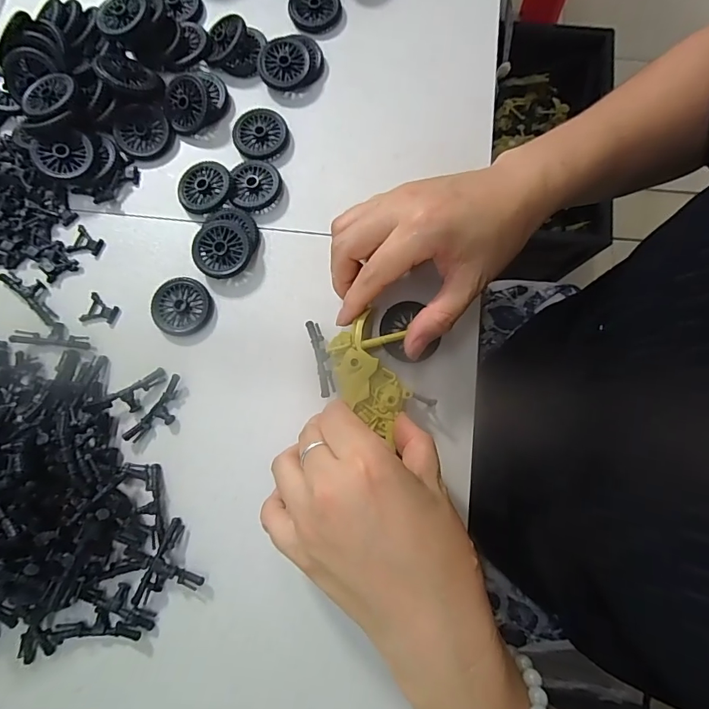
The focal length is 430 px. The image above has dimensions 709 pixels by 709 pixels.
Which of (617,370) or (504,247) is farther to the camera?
(617,370)

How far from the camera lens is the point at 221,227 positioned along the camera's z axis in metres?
0.281

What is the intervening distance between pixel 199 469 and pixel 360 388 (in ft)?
0.368

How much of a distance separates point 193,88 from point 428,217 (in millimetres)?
200

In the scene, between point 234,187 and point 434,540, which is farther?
point 234,187

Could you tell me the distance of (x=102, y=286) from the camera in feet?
0.938

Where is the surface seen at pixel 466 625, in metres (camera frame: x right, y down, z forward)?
(0.043, 0.103, 0.160)

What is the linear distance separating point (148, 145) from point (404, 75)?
19.0cm

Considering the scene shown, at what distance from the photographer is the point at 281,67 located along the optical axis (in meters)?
0.307

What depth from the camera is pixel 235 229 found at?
0.926 feet

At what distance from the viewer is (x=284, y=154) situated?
304mm

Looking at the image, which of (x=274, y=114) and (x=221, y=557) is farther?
(x=274, y=114)

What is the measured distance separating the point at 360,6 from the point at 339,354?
276 millimetres

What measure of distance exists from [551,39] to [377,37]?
2.487 ft

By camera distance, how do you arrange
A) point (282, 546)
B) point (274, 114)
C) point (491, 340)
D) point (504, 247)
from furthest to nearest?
point (491, 340)
point (274, 114)
point (504, 247)
point (282, 546)

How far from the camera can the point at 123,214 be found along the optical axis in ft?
0.980

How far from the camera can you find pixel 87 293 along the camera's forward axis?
0.284 meters

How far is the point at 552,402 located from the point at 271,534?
0.814ft

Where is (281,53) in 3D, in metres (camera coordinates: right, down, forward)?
(-0.051, -0.211, 0.308)

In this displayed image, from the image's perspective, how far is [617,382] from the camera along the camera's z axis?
0.323 meters

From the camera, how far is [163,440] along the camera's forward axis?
26.5 centimetres

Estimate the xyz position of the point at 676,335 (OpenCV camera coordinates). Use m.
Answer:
(0.225, -0.013, 0.300)

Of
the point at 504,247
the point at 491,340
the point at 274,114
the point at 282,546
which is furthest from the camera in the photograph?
the point at 491,340
